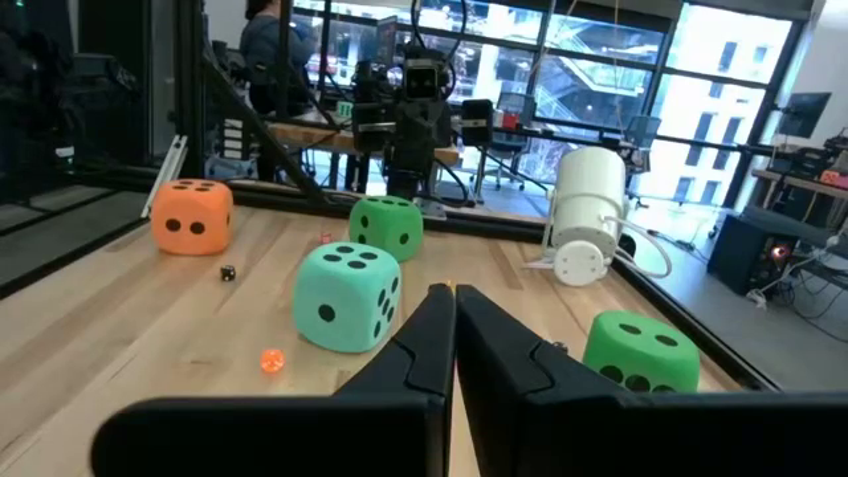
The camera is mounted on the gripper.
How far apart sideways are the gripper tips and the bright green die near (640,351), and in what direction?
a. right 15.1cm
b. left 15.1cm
a.
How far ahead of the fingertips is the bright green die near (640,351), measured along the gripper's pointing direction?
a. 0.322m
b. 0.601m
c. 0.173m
c.
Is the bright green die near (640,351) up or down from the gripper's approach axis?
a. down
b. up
a.
